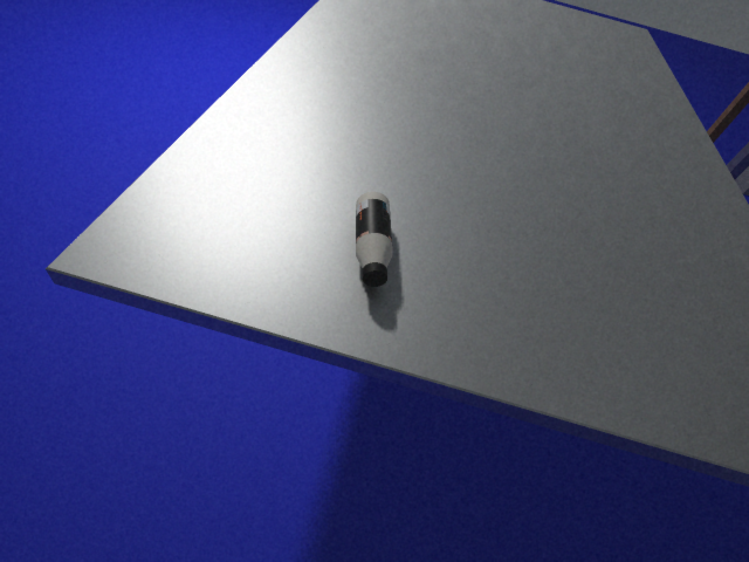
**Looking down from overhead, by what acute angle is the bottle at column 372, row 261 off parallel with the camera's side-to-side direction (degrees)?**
89

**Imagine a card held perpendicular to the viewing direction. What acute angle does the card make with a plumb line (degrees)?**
49

